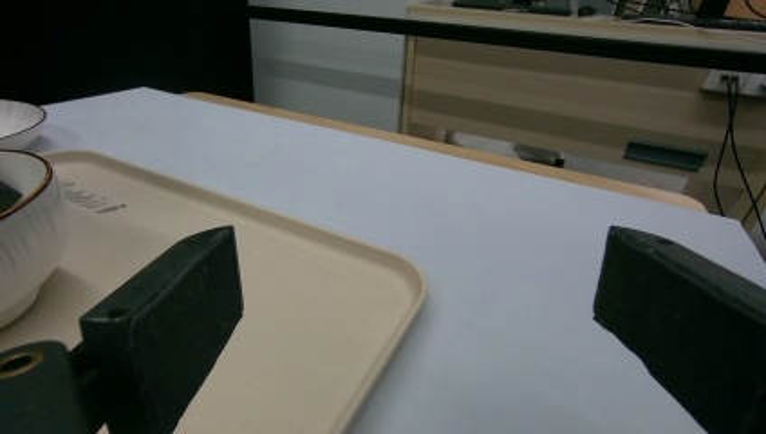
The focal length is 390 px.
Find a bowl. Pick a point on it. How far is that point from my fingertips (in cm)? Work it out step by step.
Where the fingertips would meet: pixel (413, 239), depth ≈ 11.2 cm
Bowl: pixel (28, 235), depth ≈ 17.0 cm
Ahead = object depth − fingertip depth = 17.0 − 11.2 = 5.8 cm
Right of the fingertips ≈ -16.3 cm
Down from the fingertips ≈ 0.2 cm
Straight-line distance = √(ahead² + right² + down²) = √(5.8² + (-16.3)² + 0.2²) = 17.3 cm
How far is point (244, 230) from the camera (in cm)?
28.4
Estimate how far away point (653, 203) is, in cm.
36.7
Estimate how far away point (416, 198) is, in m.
0.350
